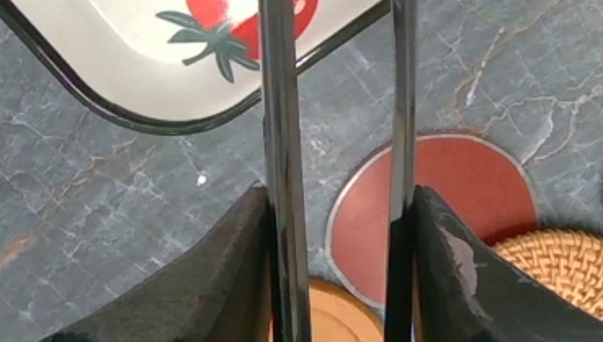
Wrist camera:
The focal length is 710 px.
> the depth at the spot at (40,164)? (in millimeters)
290 millimeters
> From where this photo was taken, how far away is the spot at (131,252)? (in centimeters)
30.7 centimeters
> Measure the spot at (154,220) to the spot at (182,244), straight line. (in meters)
0.016 meters
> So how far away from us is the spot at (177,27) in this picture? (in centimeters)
25.4 centimeters
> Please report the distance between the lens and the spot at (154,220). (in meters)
0.298 meters
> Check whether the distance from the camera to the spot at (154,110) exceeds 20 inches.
no
